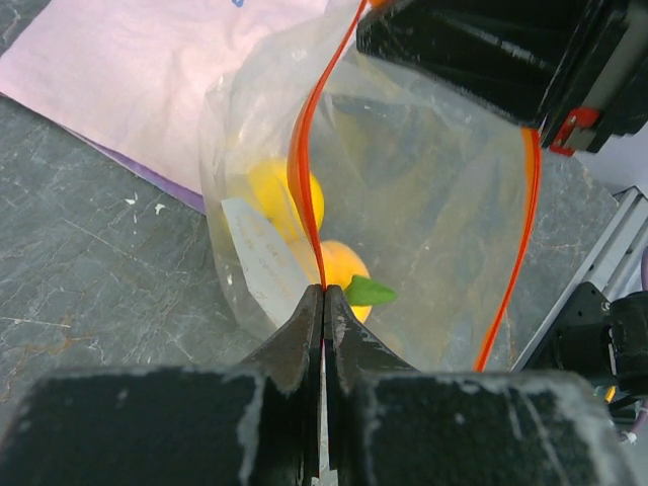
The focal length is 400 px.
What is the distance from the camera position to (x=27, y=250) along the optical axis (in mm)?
316

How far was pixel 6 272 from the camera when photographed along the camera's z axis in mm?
307

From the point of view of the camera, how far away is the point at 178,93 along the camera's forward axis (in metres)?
0.39

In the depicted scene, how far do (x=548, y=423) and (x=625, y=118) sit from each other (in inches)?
4.55

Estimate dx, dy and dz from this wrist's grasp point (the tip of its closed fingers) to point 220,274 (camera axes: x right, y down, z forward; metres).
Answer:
(-0.097, 0.010, 0.207)

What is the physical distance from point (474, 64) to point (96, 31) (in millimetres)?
385

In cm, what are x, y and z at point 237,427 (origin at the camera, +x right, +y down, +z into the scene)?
(-0.7, 1.4, 3.1)

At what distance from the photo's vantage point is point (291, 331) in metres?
0.10

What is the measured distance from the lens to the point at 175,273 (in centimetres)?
34.5

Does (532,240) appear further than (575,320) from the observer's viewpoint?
Yes

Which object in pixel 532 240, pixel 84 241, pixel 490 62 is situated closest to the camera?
pixel 490 62

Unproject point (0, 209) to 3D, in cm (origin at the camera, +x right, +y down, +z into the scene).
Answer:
(-27.1, -2.7, 32.1)

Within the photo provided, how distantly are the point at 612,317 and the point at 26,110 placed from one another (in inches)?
22.37

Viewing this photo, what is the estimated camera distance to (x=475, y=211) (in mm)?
473

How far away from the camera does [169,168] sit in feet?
1.21

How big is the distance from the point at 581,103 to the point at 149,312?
1.068 ft

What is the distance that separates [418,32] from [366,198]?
287 mm

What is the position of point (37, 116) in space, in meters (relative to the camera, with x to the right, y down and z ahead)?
(-0.265, -0.114, 0.355)

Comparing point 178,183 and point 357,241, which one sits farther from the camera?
point 357,241

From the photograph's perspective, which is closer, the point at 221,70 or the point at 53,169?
the point at 53,169

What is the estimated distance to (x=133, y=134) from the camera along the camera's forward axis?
365mm

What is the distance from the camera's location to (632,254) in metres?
0.53

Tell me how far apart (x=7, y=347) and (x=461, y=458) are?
14.46 inches

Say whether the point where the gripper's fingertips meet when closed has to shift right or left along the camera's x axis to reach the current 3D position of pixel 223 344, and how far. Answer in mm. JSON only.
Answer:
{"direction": "left", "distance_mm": 89}

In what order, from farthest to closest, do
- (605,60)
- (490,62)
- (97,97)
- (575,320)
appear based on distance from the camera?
(575,320), (97,97), (490,62), (605,60)

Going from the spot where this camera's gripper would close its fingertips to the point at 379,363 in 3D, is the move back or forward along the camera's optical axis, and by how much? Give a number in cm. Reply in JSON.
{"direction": "back", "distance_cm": 7.1}

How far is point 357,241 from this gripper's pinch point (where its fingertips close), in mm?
262
